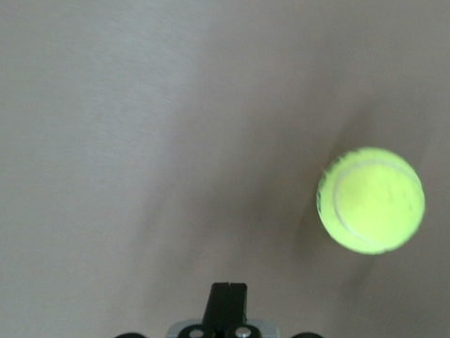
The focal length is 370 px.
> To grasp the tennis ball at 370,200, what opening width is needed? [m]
Roughly 0.062 m
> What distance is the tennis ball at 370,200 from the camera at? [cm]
Roughly 20.7 cm
